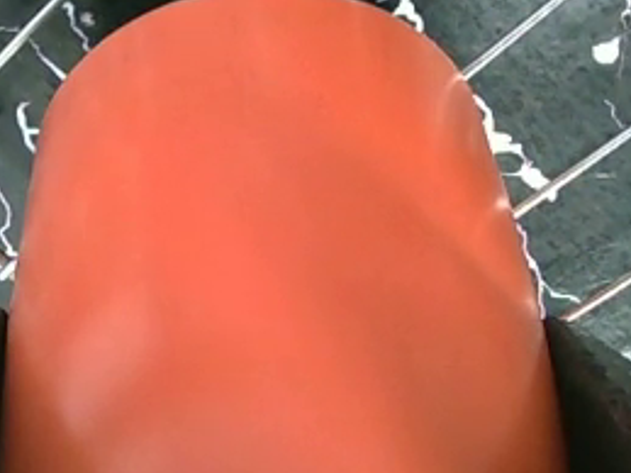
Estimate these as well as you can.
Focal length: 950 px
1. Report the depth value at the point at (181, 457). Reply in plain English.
I'd estimate 0.10 m.
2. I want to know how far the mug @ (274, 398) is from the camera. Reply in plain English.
I'd estimate 0.10 m.
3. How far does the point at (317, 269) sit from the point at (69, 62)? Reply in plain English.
0.11 m or so.
